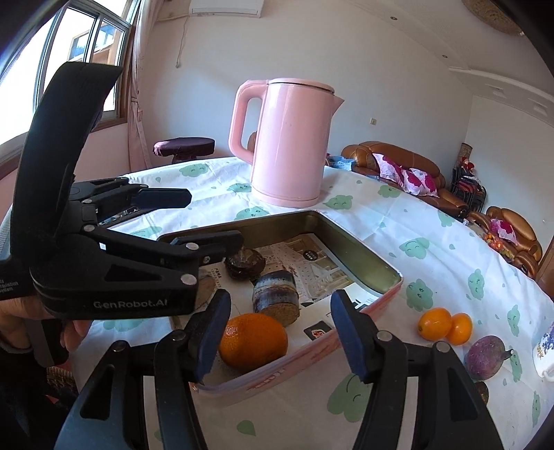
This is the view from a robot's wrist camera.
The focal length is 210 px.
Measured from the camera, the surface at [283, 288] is 6.4 inches away.
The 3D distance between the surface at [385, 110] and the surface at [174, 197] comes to 124.9 inches.
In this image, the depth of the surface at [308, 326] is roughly 6.9 inches.
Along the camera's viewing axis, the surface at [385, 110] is 90.6 inches out.
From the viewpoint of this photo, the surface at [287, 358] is 4.2 inches away.
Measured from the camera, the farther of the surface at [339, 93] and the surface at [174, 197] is the surface at [339, 93].
